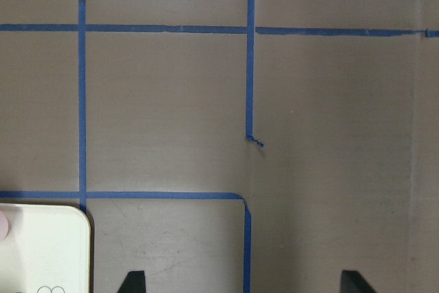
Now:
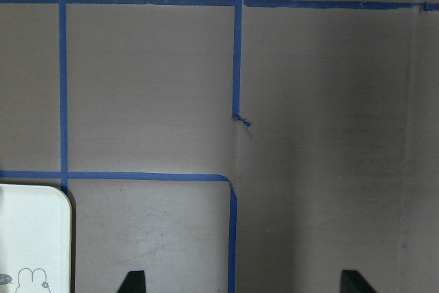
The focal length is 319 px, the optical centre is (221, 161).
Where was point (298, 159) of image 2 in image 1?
[309, 177]
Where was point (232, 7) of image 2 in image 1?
[245, 35]
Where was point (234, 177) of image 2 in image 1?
[249, 195]
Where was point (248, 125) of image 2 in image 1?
[262, 145]
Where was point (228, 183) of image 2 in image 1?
[243, 200]
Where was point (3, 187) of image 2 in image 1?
[22, 207]
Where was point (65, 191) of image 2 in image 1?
[84, 210]
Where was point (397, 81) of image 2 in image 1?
[402, 102]
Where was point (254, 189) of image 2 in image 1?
[268, 207]
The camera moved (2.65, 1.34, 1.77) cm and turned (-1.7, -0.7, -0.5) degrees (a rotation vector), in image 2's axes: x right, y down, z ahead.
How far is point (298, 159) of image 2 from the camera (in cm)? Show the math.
In image 1: (309, 177)
Lens distortion: small
Without the rotation = (309, 177) rotated by (1.7, 0.7, 0.5) degrees = (313, 168)
Shift in x = 313 - 298 = 15 px
Pixels from centre = 313 - 221 = 92 px
Depth = (focal length * move right - pixels from centre * move ahead) / shift = (319 * 2.65 - 92 * 1.77) / 15 = (845.35 - 162.84) / 15 = 682.51 / 15 = 45.5 cm
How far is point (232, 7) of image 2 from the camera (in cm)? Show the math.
In image 1: (245, 35)
Lens distortion: small
Without the rotation = (245, 35) rotated by (1.7, 0.7, 0.5) degrees = (250, 24)
Shift in x = 250 - 232 = 18 px
Pixels from centre = 250 - 221 = 29 px
Depth = (focal length * move right - pixels from centre * move ahead) / shift = (319 * 2.65 - 29 * 1.77) / 18 = (845.35 - 51.33) / 18 = 794.02 / 18 = 44.1 cm
